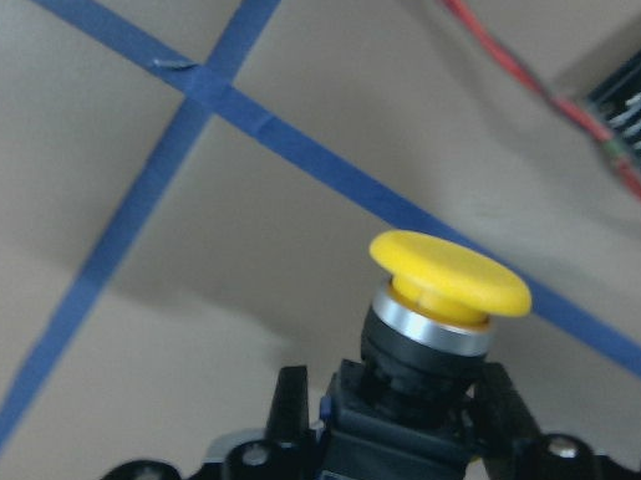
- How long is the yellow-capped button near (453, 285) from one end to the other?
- It measures roughly 39 mm.
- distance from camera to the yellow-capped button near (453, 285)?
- Close to 130 mm.
